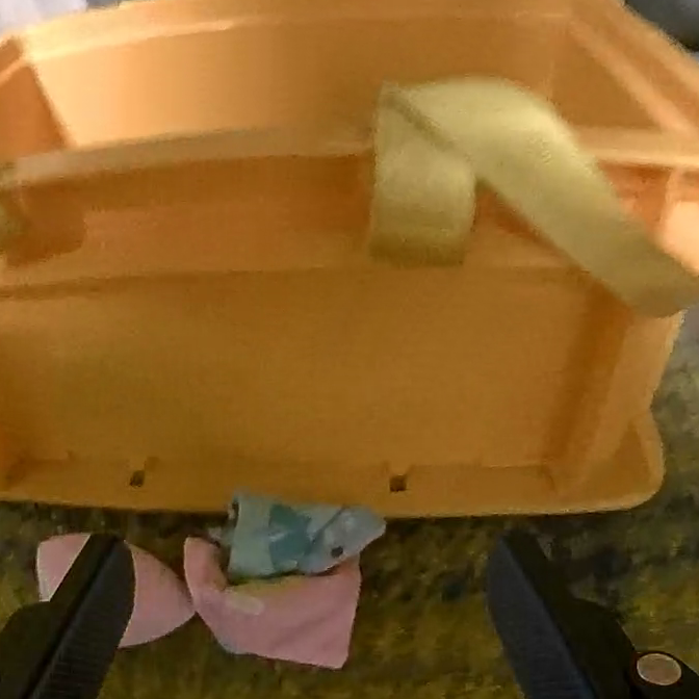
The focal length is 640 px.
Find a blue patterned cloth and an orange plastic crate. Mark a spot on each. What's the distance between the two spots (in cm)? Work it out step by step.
Blue patterned cloth: pixel (299, 534), depth ≈ 18.7 cm
Orange plastic crate: pixel (299, 340), depth ≈ 17.6 cm
Difference in the image plane ≈ 5.7 cm
Depth difference = 18.7 − 17.6 = 1.1 cm
Distance = √(difference in the image plane² + depth difference²) = √(5.7² + 1.1²) = 5.8 cm
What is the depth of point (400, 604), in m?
0.20
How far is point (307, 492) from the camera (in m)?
0.22
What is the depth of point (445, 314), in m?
0.16
